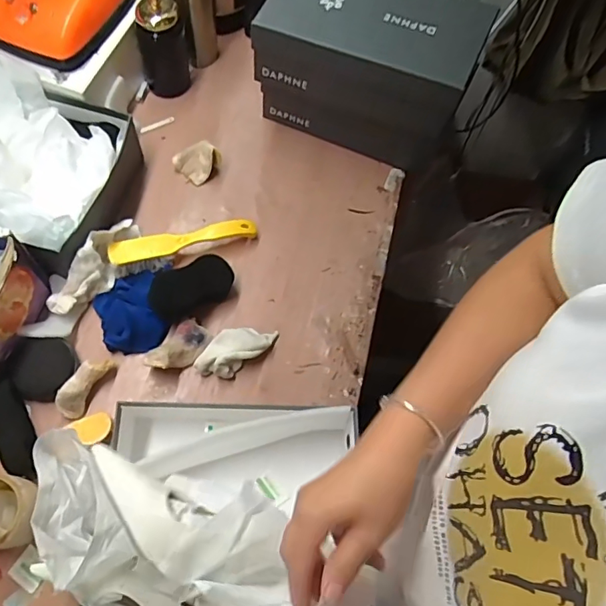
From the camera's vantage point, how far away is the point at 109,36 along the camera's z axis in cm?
77.3

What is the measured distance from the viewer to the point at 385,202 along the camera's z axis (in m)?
0.83

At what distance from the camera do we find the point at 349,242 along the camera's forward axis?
0.80 metres

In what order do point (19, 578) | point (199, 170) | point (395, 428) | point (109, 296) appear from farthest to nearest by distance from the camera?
point (199, 170) → point (109, 296) → point (19, 578) → point (395, 428)

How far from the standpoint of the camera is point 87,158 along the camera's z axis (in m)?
0.71

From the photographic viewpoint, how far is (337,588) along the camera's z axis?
1.087 ft

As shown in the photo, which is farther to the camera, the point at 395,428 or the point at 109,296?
the point at 109,296

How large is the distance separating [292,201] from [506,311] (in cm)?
48.7

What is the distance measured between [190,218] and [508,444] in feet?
2.07

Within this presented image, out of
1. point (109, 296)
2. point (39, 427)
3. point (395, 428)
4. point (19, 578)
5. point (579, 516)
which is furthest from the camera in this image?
point (109, 296)

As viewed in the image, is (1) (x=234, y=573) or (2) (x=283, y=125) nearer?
(1) (x=234, y=573)

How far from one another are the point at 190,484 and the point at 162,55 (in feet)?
2.25

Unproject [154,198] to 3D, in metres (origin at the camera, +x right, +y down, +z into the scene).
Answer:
(-0.248, -0.170, 0.800)

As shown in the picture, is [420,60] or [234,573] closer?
[234,573]

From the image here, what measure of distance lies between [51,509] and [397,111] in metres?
0.66

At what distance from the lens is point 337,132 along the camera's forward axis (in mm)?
845

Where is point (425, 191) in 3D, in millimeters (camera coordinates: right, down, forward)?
(257, -235, 1146)

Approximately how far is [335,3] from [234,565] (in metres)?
0.73

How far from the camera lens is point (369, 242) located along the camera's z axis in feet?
2.64

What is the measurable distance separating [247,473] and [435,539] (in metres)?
0.33

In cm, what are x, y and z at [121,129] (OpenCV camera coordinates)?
(-28.7, -26.9, 76.5)

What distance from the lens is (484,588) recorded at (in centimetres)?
28.3

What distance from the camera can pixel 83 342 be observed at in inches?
27.13
